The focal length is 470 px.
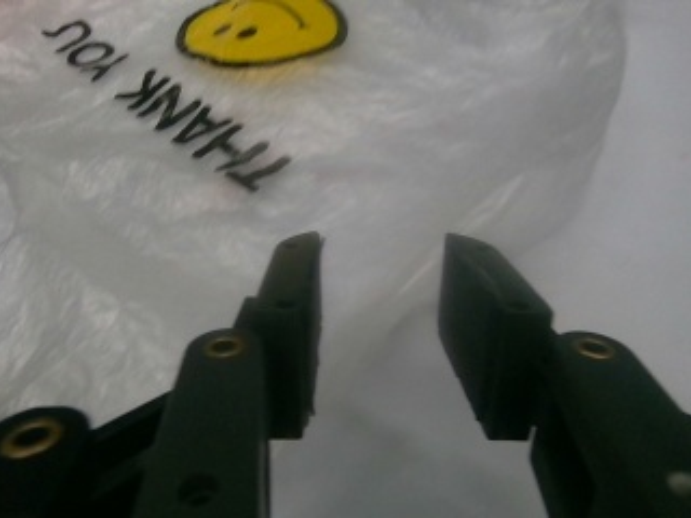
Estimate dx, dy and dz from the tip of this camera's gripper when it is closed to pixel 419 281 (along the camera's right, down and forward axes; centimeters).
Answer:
(1.7, 0.1, 4.9)

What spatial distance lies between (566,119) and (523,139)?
2.2cm

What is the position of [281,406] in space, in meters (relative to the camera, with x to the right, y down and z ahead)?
(-0.011, 0.025, 0.078)

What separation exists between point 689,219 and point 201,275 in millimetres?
170

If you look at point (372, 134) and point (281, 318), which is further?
point (372, 134)

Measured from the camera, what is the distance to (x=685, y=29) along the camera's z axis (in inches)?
8.67

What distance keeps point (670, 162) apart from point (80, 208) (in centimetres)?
23.4

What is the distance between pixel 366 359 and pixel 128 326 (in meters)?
0.08

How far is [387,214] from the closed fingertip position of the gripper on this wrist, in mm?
69

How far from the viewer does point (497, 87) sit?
214 mm

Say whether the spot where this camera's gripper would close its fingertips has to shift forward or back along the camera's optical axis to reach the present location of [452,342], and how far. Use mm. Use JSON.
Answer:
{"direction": "back", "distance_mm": 19}

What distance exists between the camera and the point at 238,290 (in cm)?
16.6

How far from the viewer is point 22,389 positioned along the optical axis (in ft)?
0.49

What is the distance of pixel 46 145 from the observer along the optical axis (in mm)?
227

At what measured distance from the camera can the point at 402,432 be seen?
130 mm

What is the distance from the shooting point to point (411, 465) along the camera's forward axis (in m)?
0.12

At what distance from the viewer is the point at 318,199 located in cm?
18.5

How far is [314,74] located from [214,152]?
0.218 ft

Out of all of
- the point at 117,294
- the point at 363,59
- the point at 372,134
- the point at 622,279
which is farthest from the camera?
the point at 363,59

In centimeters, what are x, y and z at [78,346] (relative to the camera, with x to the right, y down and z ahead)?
(-9.2, 3.0, 16.0)

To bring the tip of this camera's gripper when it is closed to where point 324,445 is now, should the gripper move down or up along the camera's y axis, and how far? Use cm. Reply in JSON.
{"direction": "down", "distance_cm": 4.4}

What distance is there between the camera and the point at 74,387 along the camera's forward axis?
148mm

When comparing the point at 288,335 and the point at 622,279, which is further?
the point at 622,279

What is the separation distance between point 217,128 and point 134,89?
6.9cm

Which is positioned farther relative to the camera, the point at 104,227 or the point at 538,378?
the point at 104,227

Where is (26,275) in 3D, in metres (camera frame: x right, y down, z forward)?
(-0.122, 0.006, 0.179)

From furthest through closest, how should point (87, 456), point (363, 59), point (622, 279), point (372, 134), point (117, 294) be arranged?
1. point (363, 59)
2. point (372, 134)
3. point (117, 294)
4. point (622, 279)
5. point (87, 456)
